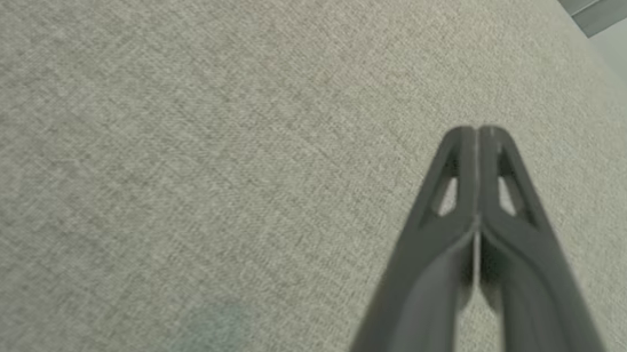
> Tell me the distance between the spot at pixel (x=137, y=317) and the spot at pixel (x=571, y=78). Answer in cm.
28.8
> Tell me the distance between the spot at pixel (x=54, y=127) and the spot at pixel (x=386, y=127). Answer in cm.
10.8
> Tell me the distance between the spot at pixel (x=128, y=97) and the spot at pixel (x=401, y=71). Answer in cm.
10.9
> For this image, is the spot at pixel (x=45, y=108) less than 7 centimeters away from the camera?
no
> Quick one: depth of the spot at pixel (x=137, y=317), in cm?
15.3
